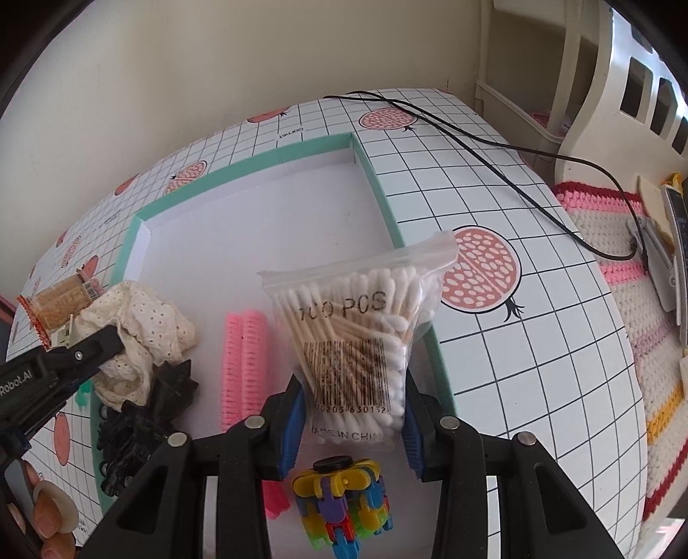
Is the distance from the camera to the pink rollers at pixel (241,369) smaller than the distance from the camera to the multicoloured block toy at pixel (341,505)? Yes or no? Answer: No
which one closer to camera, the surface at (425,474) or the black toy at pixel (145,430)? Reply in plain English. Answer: In the depth comparison of the surface at (425,474) and the black toy at pixel (145,430), the closer one is the surface at (425,474).
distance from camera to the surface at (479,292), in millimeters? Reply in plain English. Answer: The range from the camera to the surface at (479,292) is 143 millimeters.
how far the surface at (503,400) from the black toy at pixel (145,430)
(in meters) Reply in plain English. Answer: The Euclidean distance from the surface at (503,400) to the black toy at pixel (145,430) measures 0.190 meters.
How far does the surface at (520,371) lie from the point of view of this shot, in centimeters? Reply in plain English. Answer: The surface at (520,371) is at a depth of 11.9 centimeters.
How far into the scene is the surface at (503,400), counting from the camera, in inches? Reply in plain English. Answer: The depth of the surface at (503,400) is 4.5 inches.
